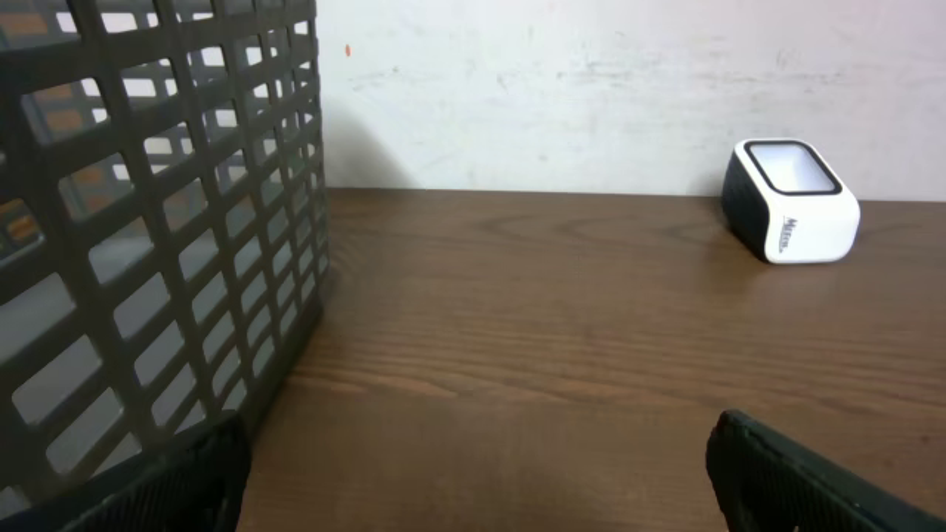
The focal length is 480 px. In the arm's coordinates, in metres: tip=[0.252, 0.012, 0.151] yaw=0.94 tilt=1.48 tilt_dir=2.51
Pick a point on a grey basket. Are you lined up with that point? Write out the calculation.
Grey basket: pixel (166, 246)
Going straight down, the gripper lands: below the image
Offset right in the image: about -0.116 m
Offset up in the image: about 0.092 m
Image right, in the arm's axes = (cos(yaw), sin(yaw)) = (cos(0.94), sin(0.94)) = (0.590, 0.808)
Image up, in the arm's axes = (-sin(yaw), cos(yaw)) = (-0.808, 0.590)
Move = offset right * image right + offset up * image up = -0.116 * (0.590, 0.808) + 0.092 * (-0.808, 0.590) = (-0.143, -0.039) m
Target = tip + move = (0.252, 0.012) + (-0.143, -0.039) = (0.109, -0.027) m
Length of the move = sqrt((-0.143)^2 + (-0.039)^2) = 0.148 m
Lined up (within 0.02 m)? 0.148 >= 0.02, so no
